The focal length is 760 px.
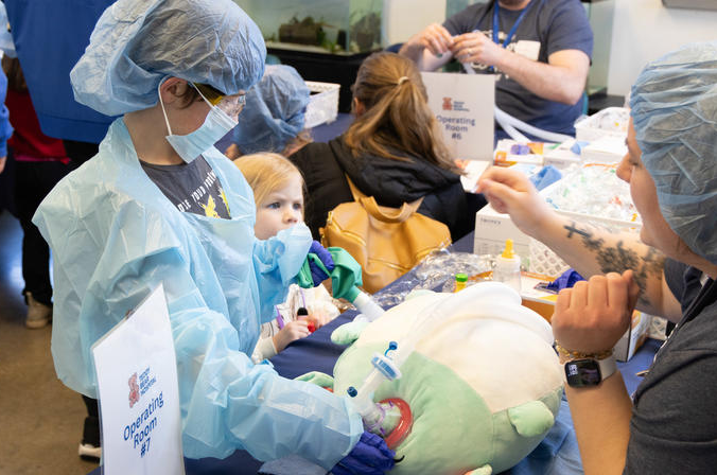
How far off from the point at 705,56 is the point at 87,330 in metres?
0.96

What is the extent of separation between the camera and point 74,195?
121cm

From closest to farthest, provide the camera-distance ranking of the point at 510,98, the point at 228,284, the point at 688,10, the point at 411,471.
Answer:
the point at 411,471 → the point at 228,284 → the point at 510,98 → the point at 688,10

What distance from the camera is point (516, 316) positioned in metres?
1.32

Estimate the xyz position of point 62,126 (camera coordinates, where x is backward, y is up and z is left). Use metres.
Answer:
(-2.22, 0.33, 0.87)

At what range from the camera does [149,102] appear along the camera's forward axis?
1278mm

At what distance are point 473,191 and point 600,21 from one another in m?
2.38

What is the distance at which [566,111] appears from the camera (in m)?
3.59

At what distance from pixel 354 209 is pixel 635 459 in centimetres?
158

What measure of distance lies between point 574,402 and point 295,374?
1.94 ft

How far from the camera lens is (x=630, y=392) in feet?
4.93

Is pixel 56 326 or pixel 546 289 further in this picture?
pixel 546 289

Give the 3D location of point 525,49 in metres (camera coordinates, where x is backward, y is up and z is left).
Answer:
(-3.51, 0.87, -0.77)

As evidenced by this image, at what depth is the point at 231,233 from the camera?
1.36 meters

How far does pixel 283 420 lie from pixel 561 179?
1325 millimetres

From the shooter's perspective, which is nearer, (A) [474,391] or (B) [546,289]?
(A) [474,391]

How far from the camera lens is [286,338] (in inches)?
70.0

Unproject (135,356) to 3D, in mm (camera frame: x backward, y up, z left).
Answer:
(-939, -148, 276)

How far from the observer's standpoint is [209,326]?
112 centimetres

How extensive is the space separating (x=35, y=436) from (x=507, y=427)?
1.91 metres

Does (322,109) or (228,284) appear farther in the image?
(322,109)

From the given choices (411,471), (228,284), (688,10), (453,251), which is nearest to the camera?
(411,471)

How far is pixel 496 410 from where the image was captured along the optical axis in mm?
1188
